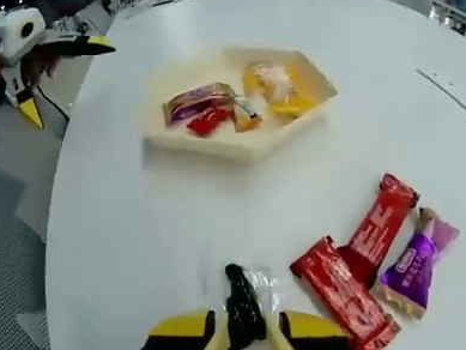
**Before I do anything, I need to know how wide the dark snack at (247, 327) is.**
0.8 inches

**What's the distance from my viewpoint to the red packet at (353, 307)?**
5.4 inches

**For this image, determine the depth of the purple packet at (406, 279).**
5.5 inches

